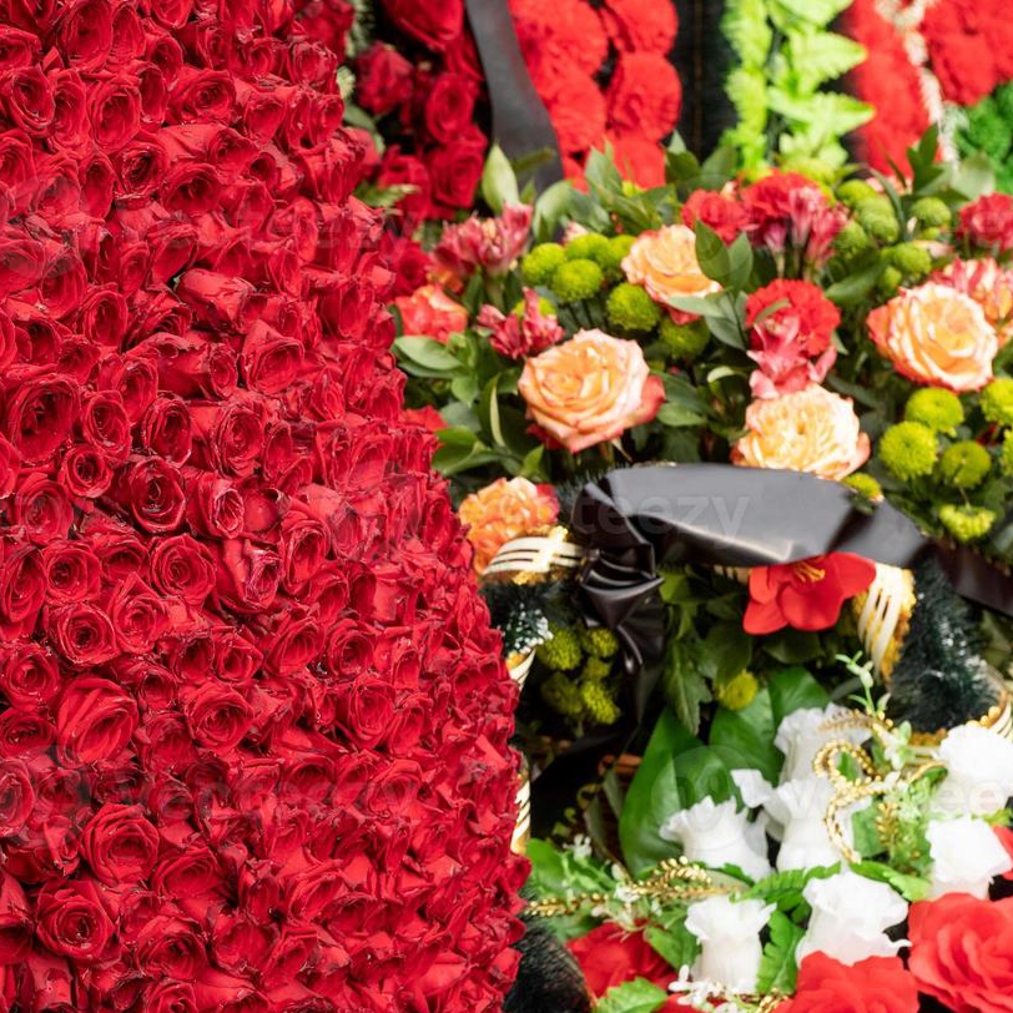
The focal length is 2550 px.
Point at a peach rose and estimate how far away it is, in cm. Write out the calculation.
Location: (805, 433)
Endpoints: (742, 433), (867, 437)
Apparent size = √((867 − 742)² + (437 − 433)²) = 125 px
Actual size ≈ 7.3 cm
Distance = focal length × actual size ÷ apparent size = 2550 × 7.3 ÷ 125 = 148.9 cm
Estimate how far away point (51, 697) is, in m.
1.06
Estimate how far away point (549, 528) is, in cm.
148.4
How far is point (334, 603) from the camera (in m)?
1.14
